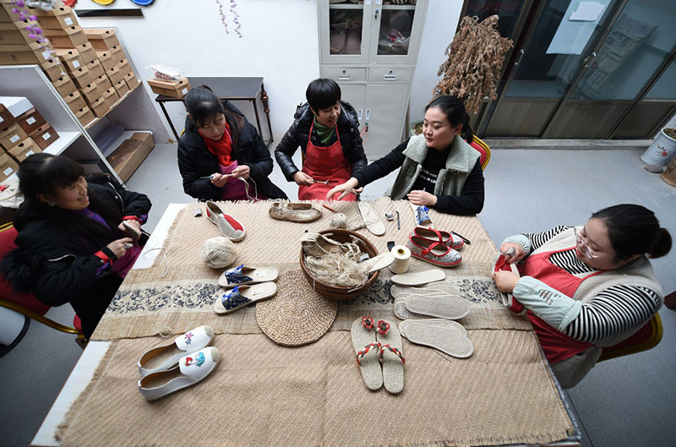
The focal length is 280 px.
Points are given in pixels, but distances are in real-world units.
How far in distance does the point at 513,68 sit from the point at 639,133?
2.42 m

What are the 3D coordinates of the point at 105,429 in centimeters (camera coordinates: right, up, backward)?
(-68, -60, -81)

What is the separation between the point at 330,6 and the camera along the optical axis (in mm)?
2514

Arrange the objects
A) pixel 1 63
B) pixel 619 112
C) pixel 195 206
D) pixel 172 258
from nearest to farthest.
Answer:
pixel 172 258 < pixel 195 206 < pixel 1 63 < pixel 619 112

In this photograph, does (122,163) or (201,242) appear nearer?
(201,242)

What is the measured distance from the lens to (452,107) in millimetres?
1377

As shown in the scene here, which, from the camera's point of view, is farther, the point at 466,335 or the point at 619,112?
the point at 619,112

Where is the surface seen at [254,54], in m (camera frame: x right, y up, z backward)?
(-0.94, 1.91, -3.12)

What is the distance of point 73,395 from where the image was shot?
861mm

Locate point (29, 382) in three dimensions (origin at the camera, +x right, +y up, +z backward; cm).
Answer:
(-185, -96, -166)

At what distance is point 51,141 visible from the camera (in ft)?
7.89

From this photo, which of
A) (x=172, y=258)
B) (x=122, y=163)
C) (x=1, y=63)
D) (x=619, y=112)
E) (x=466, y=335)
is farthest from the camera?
(x=619, y=112)

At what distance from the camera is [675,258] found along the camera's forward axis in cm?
242

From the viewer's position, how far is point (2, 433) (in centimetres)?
147

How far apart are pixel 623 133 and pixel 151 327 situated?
19.3ft

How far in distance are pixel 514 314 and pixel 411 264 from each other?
43 centimetres

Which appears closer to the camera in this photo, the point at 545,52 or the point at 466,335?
the point at 466,335

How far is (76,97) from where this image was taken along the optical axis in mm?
2533

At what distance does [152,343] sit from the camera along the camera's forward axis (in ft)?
3.24

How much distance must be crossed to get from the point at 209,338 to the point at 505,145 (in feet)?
14.0

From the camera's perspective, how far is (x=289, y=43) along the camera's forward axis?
10.0ft

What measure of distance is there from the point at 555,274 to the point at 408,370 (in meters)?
0.73

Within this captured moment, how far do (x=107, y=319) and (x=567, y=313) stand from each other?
165 cm
